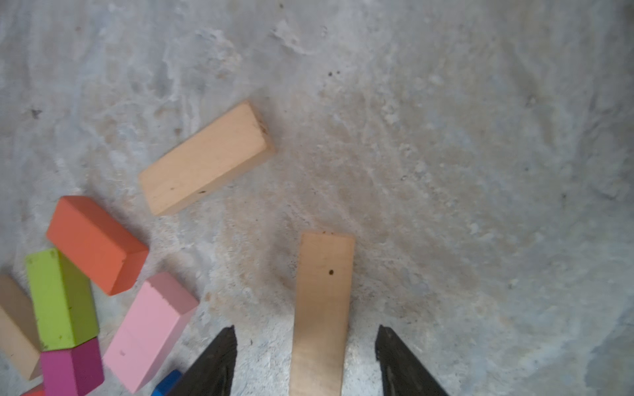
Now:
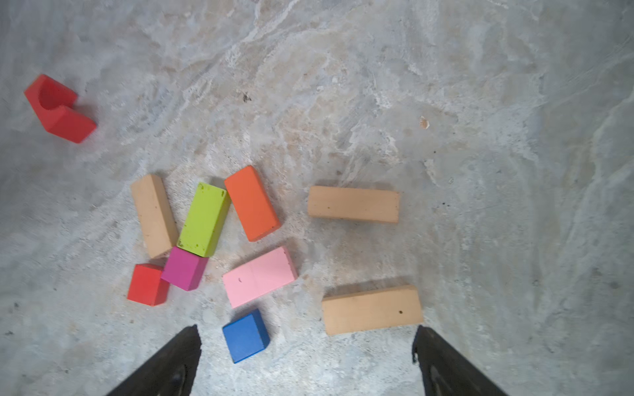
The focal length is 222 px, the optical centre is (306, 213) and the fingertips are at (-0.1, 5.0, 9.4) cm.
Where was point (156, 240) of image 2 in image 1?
[22, 356]
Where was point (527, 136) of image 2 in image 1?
out of view
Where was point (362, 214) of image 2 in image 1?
[217, 168]
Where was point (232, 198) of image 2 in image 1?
[65, 254]
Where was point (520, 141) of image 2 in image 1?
out of view
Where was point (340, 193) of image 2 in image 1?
[175, 158]
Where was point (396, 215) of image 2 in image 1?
[262, 137]
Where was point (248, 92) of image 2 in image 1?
[34, 103]
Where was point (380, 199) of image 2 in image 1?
[228, 128]
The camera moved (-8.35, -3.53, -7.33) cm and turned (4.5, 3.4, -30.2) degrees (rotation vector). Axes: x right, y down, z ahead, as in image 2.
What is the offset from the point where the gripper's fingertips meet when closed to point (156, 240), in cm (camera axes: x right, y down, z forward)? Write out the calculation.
In image 1: (22, 356)
Lens distortion: small
With the camera's turn undone = (22, 356) rotated by (-4.5, -3.4, 30.2) degrees = (-68, 205)
Shift in x = -68 - 156 = -224 px
Pixels from centre = -68 - 306 = -374 px
Depth = (focal length * move right - pixels from centre * move ahead) / shift = (222 * (-8.35) - (-374) * (-7.33)) / (-224) = (-1853.7 - 2741.42) / (-224) = -4595.12 / (-224) = 20.5 cm
Right of the camera: about -13.8 cm
Down from the camera: about 2.3 cm
Offset = (right, down, depth) - fingertips = (-13.8, 2.3, 20.5) - (-0.1, 5.0, 9.4) = (-13.7, -2.7, 11.1) cm
Is that point where the fingertips would close? no
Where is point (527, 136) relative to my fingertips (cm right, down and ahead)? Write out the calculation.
In image 1: out of view, so can't triangulate
Estimated depth: about 18.8 cm
Right of the camera: about 18.8 cm
Down from the camera: about -6.2 cm
Offset = (right, down, depth) - fingertips = (18.8, -6.2, 18.8) - (-0.1, 5.0, 9.4) = (18.9, -11.2, 9.4) cm
Is that point where the fingertips would close? no
